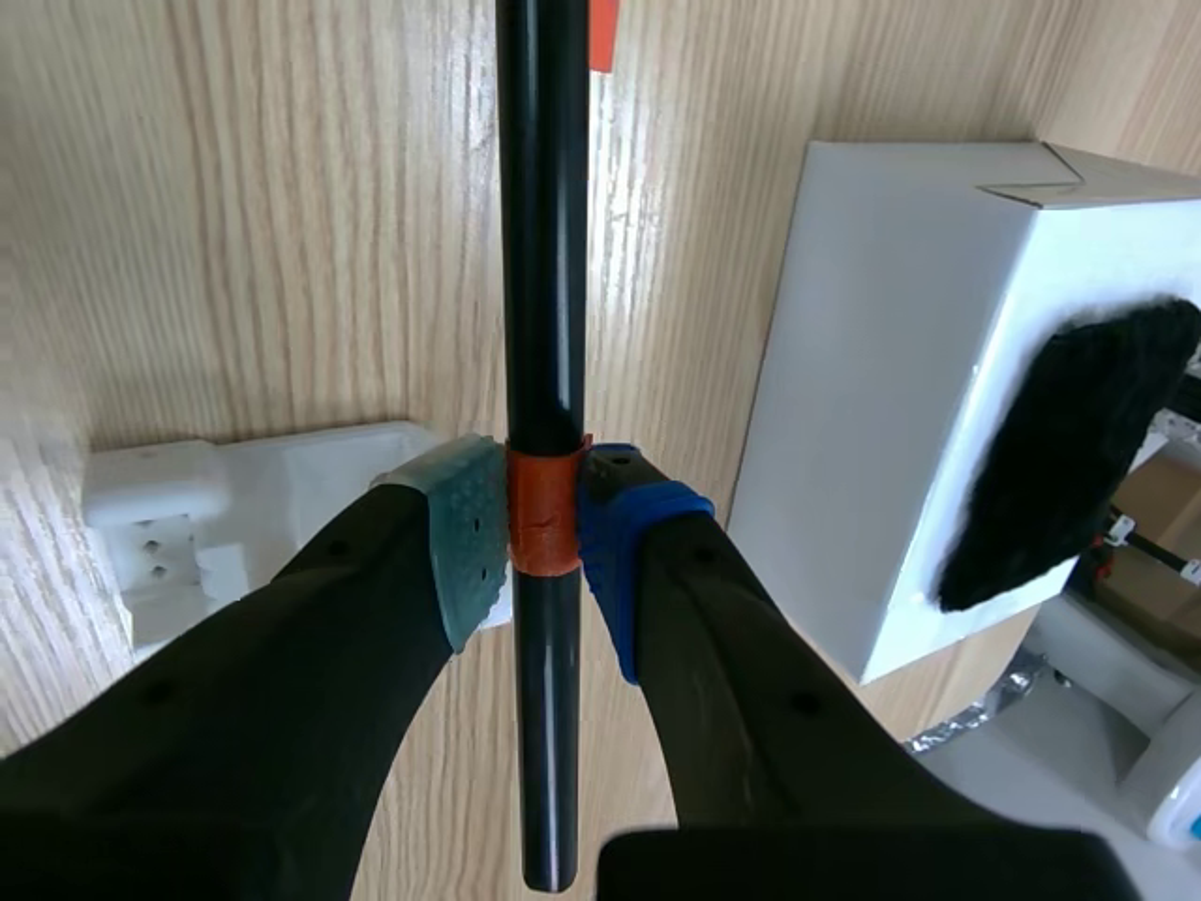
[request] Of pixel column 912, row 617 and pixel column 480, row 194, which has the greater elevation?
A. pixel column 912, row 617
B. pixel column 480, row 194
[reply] A. pixel column 912, row 617
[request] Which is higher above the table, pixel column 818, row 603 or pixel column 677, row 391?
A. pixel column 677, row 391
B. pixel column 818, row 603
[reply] B. pixel column 818, row 603
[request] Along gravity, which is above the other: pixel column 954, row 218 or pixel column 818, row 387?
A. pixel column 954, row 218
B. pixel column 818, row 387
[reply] A. pixel column 954, row 218
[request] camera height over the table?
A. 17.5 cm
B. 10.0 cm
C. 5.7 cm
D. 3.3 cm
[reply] A. 17.5 cm
